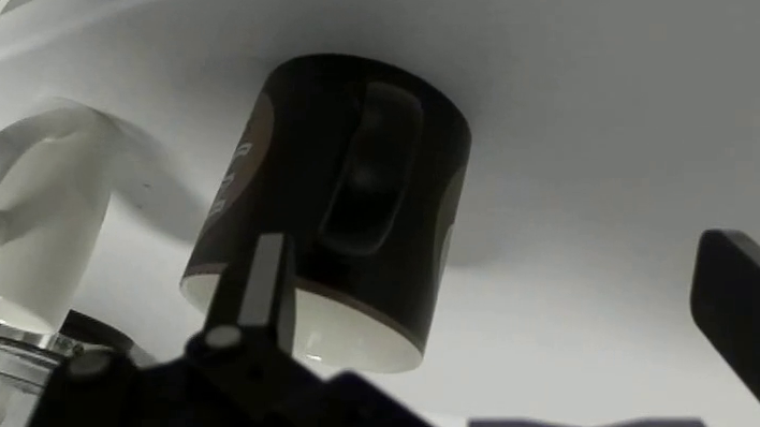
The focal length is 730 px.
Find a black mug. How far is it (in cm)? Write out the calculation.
Location: (298, 160)
Edge pixels: (225, 175), (446, 242)
Size in the image = sqrt((446 - 225)^2 + (242 - 175)^2) = 231 px
True size ≈ 8.2 cm
Depth = focal length * true size / size in the image = 730 * 8.2 / 231 = 25.9 cm
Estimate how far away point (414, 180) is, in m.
0.250
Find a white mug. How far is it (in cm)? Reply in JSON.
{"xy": [73, 227], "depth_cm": 34.0}
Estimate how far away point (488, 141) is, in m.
0.285
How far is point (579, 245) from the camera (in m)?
0.338
